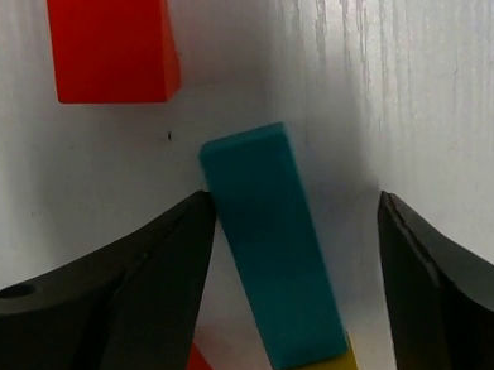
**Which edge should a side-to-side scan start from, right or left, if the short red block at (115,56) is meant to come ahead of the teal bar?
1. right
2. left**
2.

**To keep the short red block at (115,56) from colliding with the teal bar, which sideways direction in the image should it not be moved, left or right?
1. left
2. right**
2.

